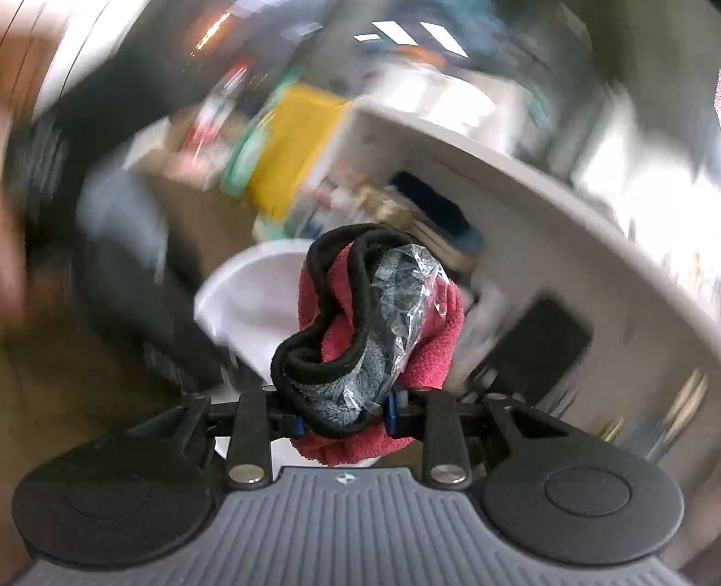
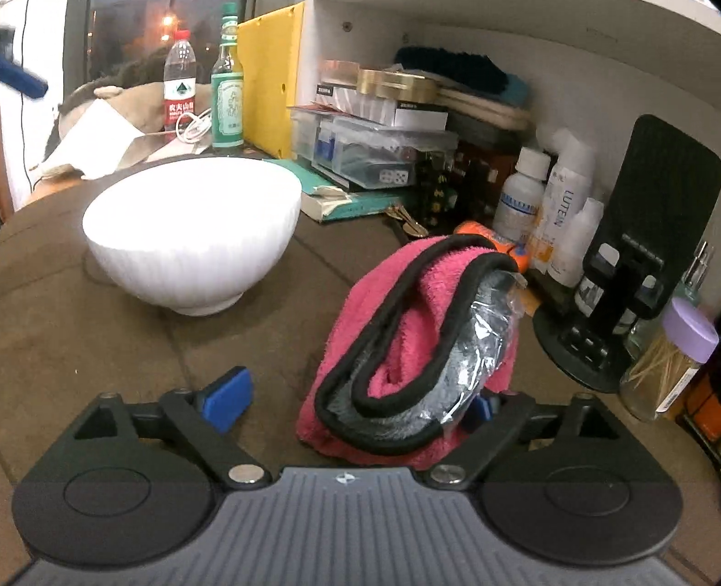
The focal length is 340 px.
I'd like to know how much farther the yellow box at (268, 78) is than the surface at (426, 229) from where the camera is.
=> 4.2 in.
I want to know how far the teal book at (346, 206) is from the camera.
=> 11.4 in.
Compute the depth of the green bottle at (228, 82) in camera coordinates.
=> 15.4 in.
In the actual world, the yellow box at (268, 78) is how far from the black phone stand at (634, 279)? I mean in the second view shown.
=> 18.2 in.
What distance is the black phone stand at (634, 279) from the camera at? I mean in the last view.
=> 6.3 in.
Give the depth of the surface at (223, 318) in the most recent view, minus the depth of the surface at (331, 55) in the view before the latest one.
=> -28.8 in.
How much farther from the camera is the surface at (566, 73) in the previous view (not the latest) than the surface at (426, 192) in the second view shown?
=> 44.5 in.
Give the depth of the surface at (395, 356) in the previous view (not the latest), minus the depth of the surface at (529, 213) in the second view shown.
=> -6.8 in.
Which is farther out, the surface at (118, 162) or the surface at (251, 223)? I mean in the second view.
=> The surface at (118, 162).
